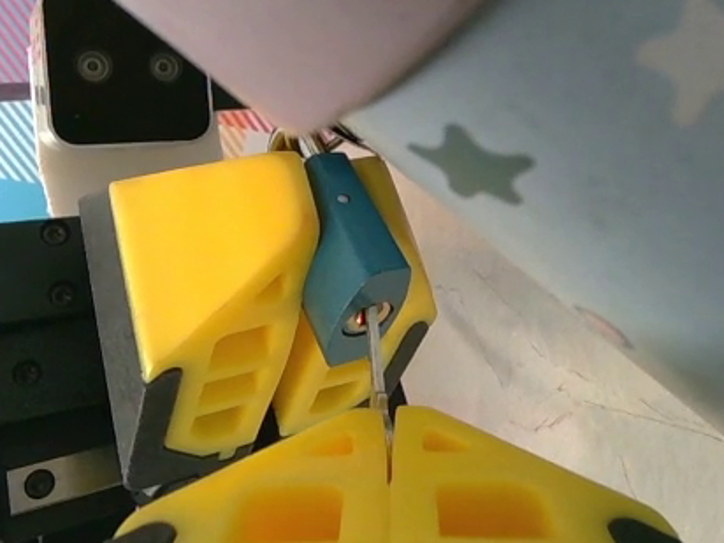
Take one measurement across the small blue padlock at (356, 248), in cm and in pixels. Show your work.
Real span ~ 3.1 cm
Edges: (355, 359), (358, 173)
Span in pixels = sqrt((358 - 355)**2 + (359 - 173)**2) = 186 px
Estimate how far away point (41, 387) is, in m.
0.15
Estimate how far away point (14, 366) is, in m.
0.15
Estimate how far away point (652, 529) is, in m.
0.06
